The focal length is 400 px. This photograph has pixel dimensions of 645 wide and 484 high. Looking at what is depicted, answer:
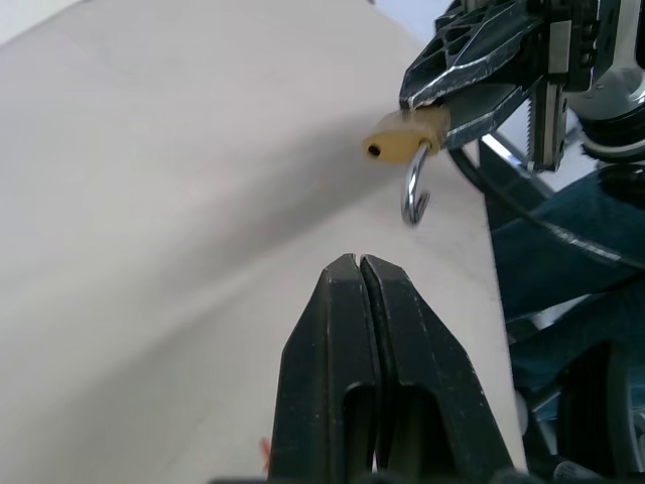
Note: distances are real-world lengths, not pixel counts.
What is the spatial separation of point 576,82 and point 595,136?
0.182 metres

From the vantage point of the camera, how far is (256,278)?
0.700 ft

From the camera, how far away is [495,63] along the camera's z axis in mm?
126

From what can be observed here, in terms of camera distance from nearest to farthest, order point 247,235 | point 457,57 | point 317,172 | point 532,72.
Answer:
point 457,57, point 532,72, point 247,235, point 317,172

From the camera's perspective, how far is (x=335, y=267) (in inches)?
3.32

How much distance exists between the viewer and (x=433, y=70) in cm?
12.5

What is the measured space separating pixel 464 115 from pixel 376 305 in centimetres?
8.5

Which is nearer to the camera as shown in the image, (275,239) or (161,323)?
(161,323)

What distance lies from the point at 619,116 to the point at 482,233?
0.414 ft

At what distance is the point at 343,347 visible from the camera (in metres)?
0.063

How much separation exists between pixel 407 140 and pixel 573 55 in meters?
0.080

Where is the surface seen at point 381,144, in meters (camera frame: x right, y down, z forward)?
(0.018, -0.030, 0.121)

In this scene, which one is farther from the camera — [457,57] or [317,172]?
[317,172]

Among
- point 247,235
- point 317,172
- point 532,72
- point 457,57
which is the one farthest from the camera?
point 317,172

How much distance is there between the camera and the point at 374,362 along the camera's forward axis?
0.205ft

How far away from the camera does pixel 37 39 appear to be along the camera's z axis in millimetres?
224

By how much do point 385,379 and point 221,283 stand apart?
0.500ft

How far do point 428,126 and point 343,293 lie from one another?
67 millimetres

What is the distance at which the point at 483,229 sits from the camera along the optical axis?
34.9 cm

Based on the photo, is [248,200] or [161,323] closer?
[161,323]

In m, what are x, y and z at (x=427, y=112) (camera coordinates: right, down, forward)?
(0.032, -0.040, 0.122)

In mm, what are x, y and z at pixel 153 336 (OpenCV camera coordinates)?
(-72, 40, 170)

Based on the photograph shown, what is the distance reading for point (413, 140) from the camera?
0.117 meters
